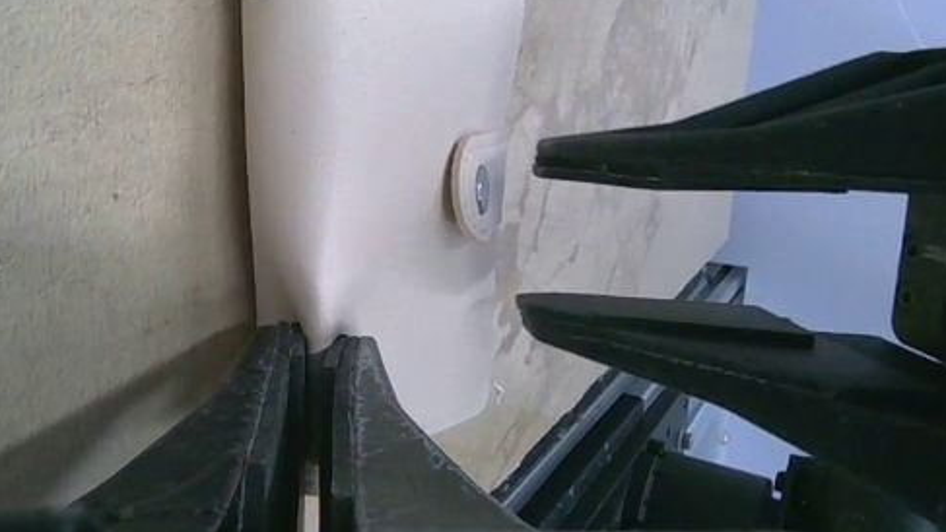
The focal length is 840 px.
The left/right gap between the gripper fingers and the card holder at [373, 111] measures 1 cm right.
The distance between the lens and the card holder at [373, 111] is 15 cm.
